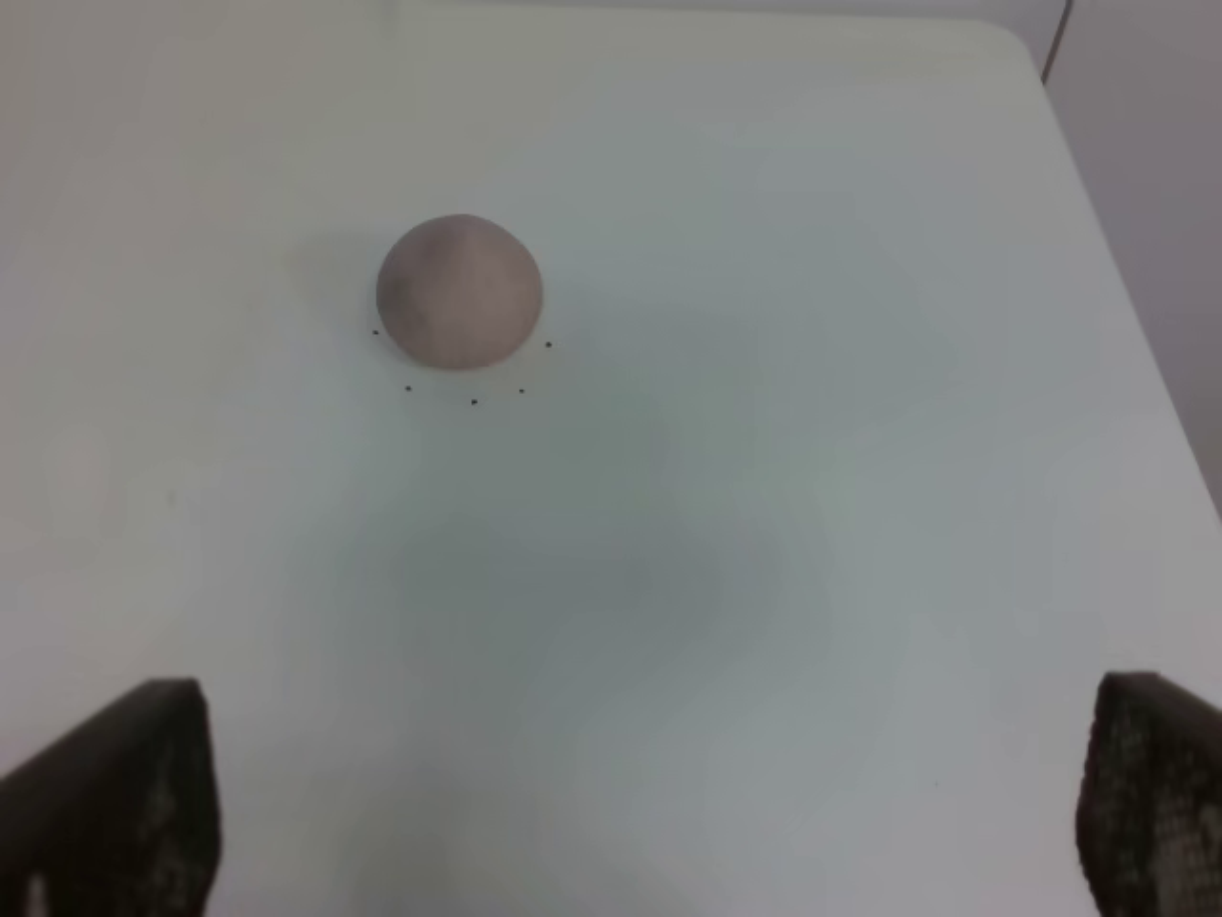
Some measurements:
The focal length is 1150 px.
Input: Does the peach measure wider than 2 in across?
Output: Yes
